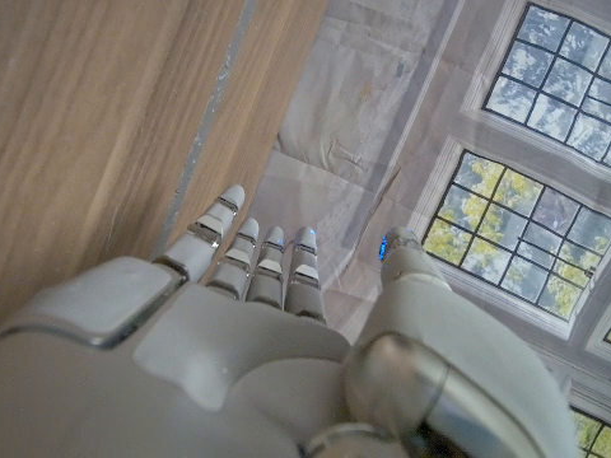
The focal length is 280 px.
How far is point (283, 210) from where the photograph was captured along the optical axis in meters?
0.48

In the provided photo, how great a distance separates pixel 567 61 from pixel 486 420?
626mm

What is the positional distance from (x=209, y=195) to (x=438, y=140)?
0.37m

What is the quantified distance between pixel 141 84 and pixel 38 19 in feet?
0.19

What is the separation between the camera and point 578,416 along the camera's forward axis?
490 millimetres

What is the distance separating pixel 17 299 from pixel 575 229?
0.66m

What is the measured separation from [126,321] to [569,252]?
61.8cm

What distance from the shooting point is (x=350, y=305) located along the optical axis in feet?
1.54

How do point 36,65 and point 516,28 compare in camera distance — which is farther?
point 516,28

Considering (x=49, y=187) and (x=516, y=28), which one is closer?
(x=49, y=187)

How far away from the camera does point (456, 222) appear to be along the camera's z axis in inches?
18.57

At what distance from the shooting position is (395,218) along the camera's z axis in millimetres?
474

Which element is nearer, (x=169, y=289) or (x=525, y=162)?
(x=169, y=289)

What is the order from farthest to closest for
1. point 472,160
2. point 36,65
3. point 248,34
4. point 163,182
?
1. point 472,160
2. point 248,34
3. point 163,182
4. point 36,65

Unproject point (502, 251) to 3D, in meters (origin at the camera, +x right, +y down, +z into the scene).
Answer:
(0.308, 0.034, 0.472)

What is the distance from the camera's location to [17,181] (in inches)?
4.08

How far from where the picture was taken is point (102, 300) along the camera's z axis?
62 millimetres

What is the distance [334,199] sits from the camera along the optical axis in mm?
480

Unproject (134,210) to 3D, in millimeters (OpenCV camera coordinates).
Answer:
(-115, -11, 181)

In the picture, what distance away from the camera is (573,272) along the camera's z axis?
0.48 meters

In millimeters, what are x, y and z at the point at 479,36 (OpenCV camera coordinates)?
(271, -280, 480)

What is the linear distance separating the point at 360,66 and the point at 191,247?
0.48m

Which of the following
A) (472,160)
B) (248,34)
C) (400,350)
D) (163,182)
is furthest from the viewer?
(472,160)
